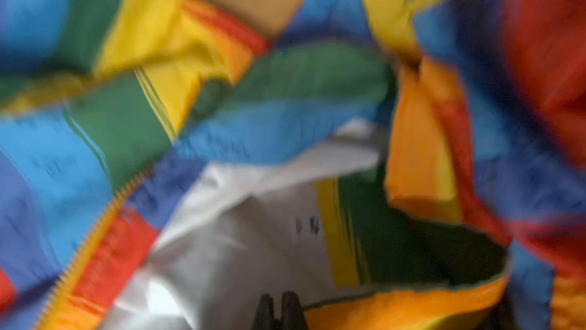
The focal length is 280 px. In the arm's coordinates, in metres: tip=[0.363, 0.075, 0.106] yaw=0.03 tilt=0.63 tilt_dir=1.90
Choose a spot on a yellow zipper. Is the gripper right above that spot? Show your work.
Yellow zipper: pixel (67, 281)
Going straight down, the gripper lands at: (301, 250)
Error right in the picture ≈ -0.134 m
Error up in the picture ≈ -0.013 m
Picture right, in the arm's axes = (cos(yaw), sin(yaw)) = (cos(0.03), sin(0.03)) = (1.000, 0.030)
Picture up, in the arm's axes = (-sin(yaw), cos(yaw)) = (-0.030, 1.000)
Move = error right * picture right + error up * picture up = -0.134 * (1.000, 0.030) + (-0.013) * (-0.030, 1.000) = (-0.134, -0.017) m
New position = tip + move = (0.363, 0.075) + (-0.134, -0.017) = (0.229, 0.058) m
Distance to move = sqrt((-0.134)^2 + (-0.017)^2) = 0.135 m
Lined up (within 0.02 m)? 0.135 >= 0.02, so no
